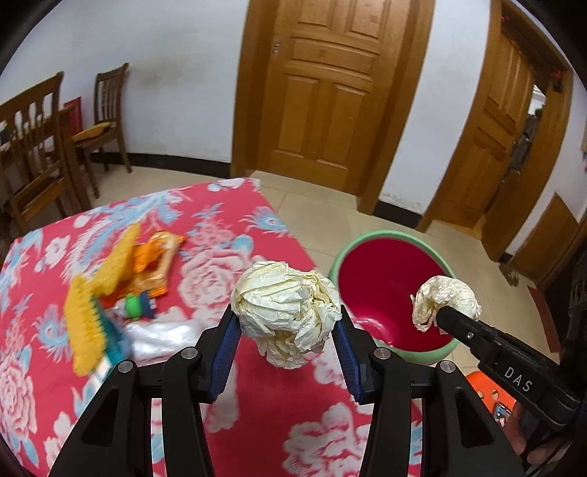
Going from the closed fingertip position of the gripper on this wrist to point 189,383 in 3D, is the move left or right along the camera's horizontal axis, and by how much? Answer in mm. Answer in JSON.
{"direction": "left", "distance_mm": 32}

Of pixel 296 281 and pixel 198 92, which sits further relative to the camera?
pixel 198 92

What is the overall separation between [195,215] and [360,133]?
1.336m

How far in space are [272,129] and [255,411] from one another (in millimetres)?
1569

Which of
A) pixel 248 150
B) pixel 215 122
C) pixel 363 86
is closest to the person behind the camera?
pixel 363 86

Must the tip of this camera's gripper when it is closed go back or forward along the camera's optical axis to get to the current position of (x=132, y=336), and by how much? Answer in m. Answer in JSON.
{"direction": "forward", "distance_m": 0.021}

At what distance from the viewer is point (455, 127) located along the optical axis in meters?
0.890

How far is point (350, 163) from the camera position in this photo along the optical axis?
1.436 meters

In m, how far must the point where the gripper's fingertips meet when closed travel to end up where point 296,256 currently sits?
0.168

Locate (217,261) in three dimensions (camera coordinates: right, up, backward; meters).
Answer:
(-0.087, -0.012, -0.269)

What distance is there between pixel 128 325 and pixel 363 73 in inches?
60.53

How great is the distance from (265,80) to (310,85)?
293 mm

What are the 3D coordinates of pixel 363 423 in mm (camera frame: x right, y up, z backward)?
(68, -158, -156)

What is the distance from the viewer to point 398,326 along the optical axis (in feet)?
1.596

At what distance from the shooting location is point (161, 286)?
0.218 metres

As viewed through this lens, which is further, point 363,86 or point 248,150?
point 248,150

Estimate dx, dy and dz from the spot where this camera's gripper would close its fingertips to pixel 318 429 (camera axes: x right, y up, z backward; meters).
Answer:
(0.026, -0.120, -0.020)

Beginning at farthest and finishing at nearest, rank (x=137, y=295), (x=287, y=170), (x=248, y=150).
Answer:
(x=287, y=170)
(x=248, y=150)
(x=137, y=295)

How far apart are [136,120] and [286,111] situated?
1.160 meters

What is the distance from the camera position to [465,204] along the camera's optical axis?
1.479 meters

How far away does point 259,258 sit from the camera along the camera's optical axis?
11.14 inches

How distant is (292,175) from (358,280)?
129.9 centimetres

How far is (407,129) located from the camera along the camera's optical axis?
100.2 centimetres

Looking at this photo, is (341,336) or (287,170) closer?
(341,336)

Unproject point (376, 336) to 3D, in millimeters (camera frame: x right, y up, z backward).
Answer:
(214, -207, -498)

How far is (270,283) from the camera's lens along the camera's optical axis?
3.90 inches

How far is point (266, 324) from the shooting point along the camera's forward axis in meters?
0.094
